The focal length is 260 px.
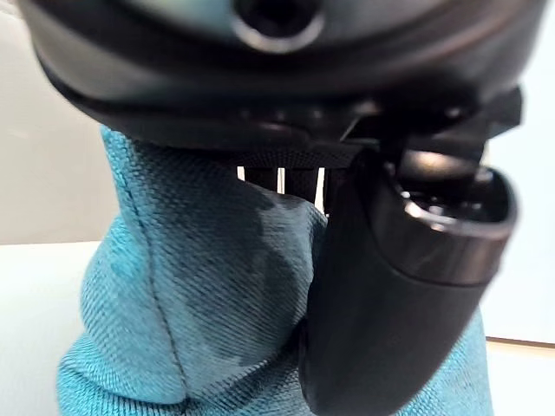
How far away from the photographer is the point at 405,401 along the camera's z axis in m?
0.063

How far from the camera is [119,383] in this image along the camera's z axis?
6.6cm

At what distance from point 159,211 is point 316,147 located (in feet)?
0.123

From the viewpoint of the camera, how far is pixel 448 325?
0.175 ft

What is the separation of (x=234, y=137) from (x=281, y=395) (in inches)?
2.83

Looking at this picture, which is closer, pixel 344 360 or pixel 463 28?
pixel 463 28

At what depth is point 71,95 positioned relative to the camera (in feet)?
0.159

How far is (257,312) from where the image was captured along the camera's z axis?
6.5cm

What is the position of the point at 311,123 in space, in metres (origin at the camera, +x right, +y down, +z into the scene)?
(0.005, -0.019, 0.050)

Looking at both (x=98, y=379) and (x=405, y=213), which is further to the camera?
(x=98, y=379)

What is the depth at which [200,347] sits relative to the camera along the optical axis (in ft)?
0.204

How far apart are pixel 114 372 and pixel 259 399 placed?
0.038 m

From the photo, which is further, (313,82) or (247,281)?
(247,281)

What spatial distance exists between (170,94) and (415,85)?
0.137ft

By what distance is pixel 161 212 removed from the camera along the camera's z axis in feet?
0.184

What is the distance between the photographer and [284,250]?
0.230 ft

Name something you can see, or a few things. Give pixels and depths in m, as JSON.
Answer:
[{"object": "blue cloth", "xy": [191, 295], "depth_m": 0.058}]

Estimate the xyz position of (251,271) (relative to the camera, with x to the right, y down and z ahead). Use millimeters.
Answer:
(-9, 12, 64)
